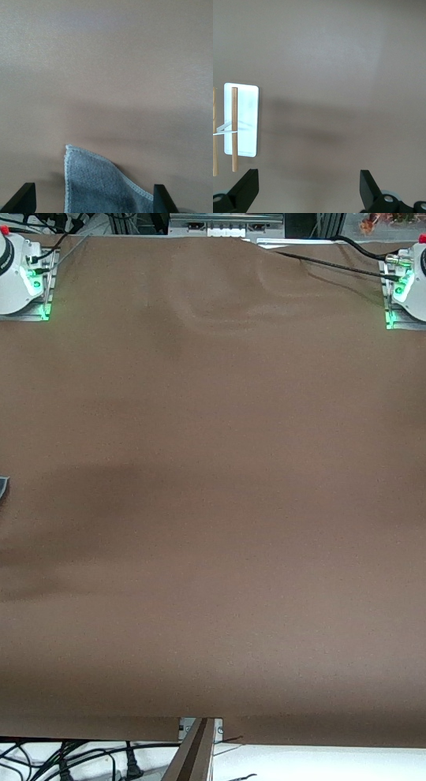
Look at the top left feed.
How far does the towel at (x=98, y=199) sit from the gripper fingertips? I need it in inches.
0.6 in
